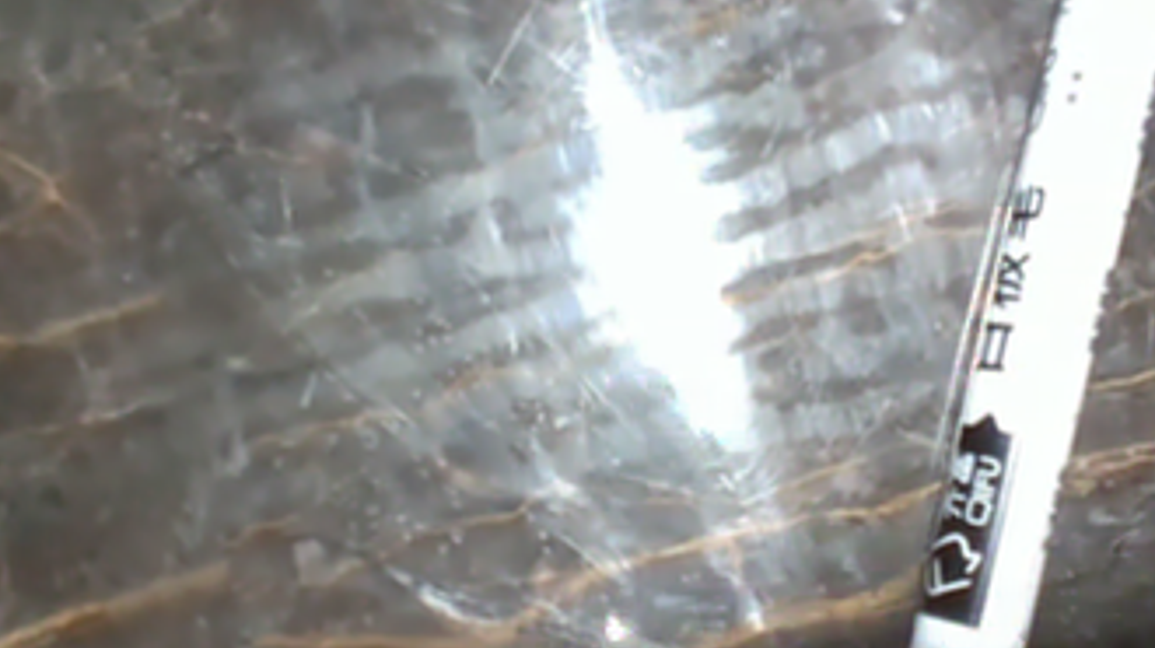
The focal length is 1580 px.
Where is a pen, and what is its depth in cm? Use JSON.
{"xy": [1062, 222], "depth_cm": 21.2}
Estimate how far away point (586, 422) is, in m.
0.23
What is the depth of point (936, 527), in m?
0.22
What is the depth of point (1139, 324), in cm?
22.1
